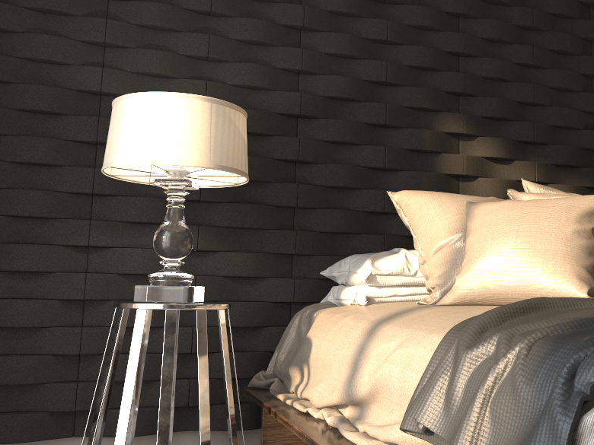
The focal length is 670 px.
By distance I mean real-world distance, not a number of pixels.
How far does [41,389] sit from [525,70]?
8.43 feet

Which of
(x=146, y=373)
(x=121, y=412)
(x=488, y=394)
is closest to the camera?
(x=488, y=394)

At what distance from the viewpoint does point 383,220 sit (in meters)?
2.98

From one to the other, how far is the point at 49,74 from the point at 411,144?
60.0 inches

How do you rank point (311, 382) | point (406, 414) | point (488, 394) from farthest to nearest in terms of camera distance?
point (311, 382)
point (406, 414)
point (488, 394)

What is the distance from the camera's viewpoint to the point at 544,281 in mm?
1877

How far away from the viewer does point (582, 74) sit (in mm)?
3332

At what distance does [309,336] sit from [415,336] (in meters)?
0.76

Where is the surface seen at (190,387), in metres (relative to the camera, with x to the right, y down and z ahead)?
(-0.40, 0.63, 2.67)

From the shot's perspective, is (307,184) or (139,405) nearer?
(139,405)

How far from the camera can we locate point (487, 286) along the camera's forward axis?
197 centimetres

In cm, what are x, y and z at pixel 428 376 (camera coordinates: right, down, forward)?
(29, 34, 146)

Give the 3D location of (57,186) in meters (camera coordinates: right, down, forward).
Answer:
(-0.89, -0.14, 2.63)

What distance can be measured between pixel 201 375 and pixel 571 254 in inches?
44.9

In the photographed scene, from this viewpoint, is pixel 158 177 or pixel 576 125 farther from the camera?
pixel 576 125

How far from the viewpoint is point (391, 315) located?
2.05 meters

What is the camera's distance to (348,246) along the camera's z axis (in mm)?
2919

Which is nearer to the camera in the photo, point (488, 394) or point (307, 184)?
point (488, 394)

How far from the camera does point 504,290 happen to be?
6.40ft

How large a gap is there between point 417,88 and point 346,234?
76 cm

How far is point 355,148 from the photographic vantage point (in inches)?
117

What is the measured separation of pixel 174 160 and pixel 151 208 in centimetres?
70

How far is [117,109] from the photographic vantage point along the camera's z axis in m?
2.14
